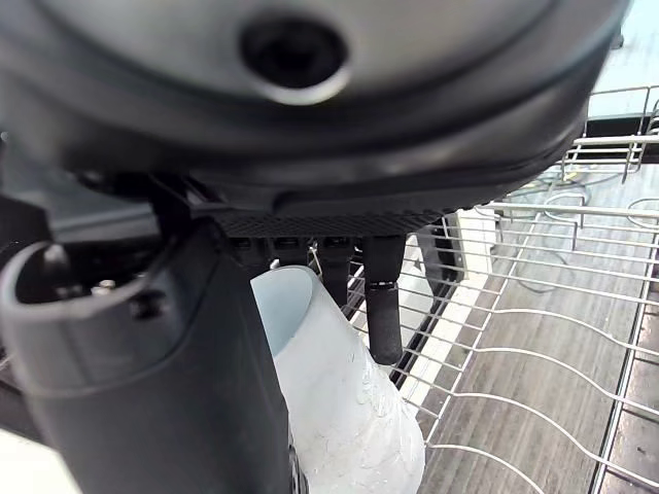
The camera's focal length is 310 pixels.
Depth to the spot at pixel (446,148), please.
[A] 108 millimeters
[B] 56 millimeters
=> [B]
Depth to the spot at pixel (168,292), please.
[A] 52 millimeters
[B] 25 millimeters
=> [A]
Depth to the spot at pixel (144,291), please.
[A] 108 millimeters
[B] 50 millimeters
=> [B]
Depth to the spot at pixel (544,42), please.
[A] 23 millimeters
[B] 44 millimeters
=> [B]
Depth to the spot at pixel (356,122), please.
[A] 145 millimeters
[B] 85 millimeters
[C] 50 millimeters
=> [C]
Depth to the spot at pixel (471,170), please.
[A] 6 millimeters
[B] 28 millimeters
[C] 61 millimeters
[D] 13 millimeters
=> [C]
